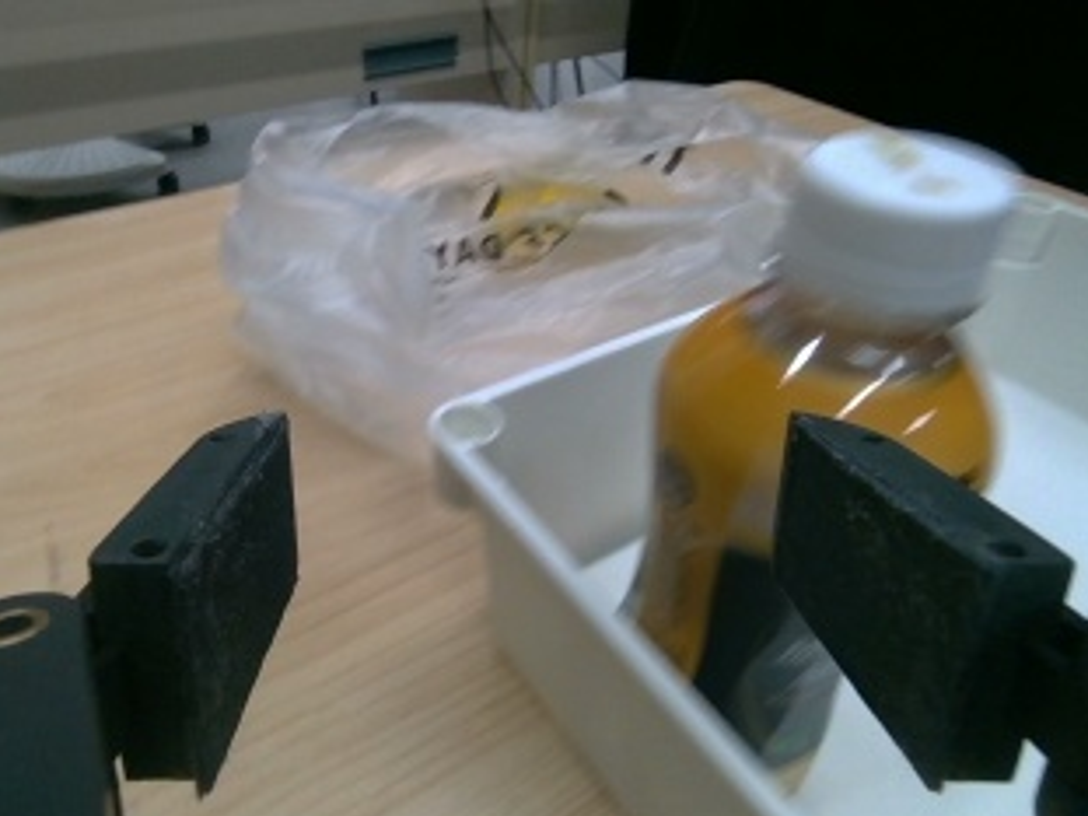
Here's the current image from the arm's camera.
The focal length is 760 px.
From the image, the width of the white cap at <904, 197> is estimated at 32 mm.
Between the white cap at <904, 197> and the bottle at <827, 344>, the distance is 27 mm.
